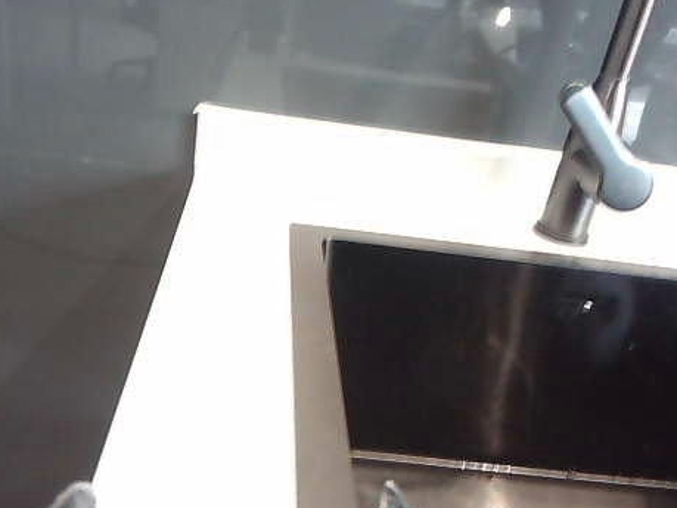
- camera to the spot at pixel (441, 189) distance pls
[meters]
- about 0.645 m
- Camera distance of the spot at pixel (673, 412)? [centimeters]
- about 60.2 cm
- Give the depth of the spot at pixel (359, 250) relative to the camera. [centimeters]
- about 51.2 cm
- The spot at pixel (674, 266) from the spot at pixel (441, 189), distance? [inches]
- about 8.1 in
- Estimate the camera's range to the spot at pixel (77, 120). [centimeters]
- about 59.2 cm
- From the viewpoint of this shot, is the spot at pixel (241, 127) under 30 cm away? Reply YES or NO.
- NO
